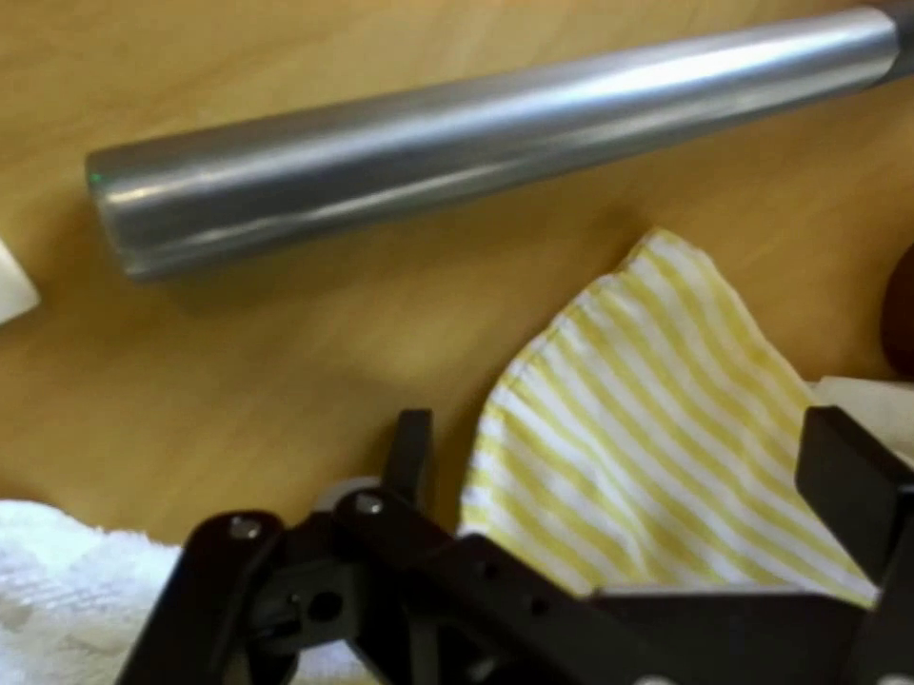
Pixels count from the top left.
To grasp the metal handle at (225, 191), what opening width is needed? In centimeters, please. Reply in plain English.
A gripper closing on the metal handle at (225, 191) needs an opening of about 1.9 cm.
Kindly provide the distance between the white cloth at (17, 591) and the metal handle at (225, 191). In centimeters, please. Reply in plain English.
The real-world distance between the white cloth at (17, 591) and the metal handle at (225, 191) is approximately 7.7 cm.
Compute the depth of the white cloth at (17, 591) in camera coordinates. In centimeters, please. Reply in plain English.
The distance between the lens and the white cloth at (17, 591) is 11.9 cm.
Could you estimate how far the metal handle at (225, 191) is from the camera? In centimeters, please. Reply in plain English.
The camera sees the metal handle at (225, 191) at a depth of 10.8 cm.
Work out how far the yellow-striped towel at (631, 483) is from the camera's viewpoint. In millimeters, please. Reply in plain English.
The estimated depth of the yellow-striped towel at (631, 483) from the camera is 176 mm.
